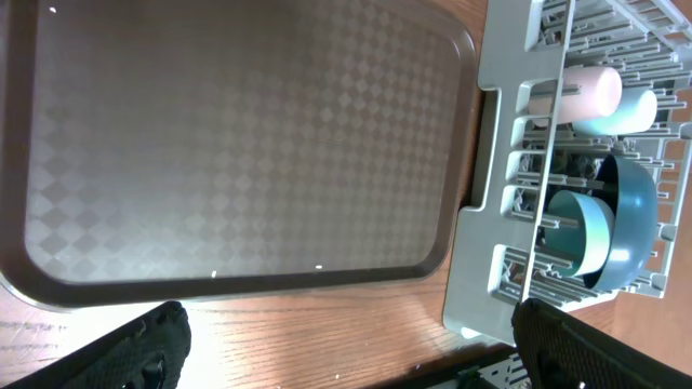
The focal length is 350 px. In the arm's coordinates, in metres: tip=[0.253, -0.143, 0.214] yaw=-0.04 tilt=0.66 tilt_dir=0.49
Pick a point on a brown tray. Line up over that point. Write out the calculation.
Brown tray: pixel (236, 145)
Going straight down, the gripper lands at: (189, 203)
Offset right in the picture ≈ 0.038 m
Offset up in the picture ≈ 0.046 m
Picture right, in the arm's axes = (cos(yaw), sin(yaw)) = (cos(-0.04), sin(-0.04)) = (0.999, -0.040)
Picture up, in the arm's axes = (-sin(yaw), cos(yaw)) = (0.040, 0.999)
Move = offset right · picture right + offset up · picture up = 0.038 · (0.999, -0.040) + 0.046 · (0.040, 0.999) = (0.040, 0.044) m
Target = tip + move = (0.253, -0.143) + (0.040, 0.044) = (0.293, -0.099) m
Length of the move = √(0.040² + 0.044²) = 0.059 m
Already lined up (within 0.02 m)? 0.059 ≥ 0.02, so no
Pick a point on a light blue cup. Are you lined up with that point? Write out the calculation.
Light blue cup: pixel (582, 242)
Going straight down, the gripper lands at: (189, 203)
Offset right in the picture ≈ 0.424 m
Offset up in the picture ≈ -0.067 m
Picture right, in the arm's axes = (cos(yaw), sin(yaw)) = (cos(-0.04), sin(-0.04)) = (0.999, -0.040)
Picture up, in the arm's axes = (-sin(yaw), cos(yaw)) = (0.040, 0.999)
Move = offset right · picture right + offset up · picture up = 0.424 · (0.999, -0.040) + (-0.067) · (0.040, 0.999) = (0.421, -0.084) m
Target = tip + move = (0.253, -0.143) + (0.421, -0.084) = (0.674, -0.227) m
Length of the move = √(0.421² + (-0.084)²) = 0.429 m
Lined up (within 0.02 m)? 0.429 ≥ 0.02, so no
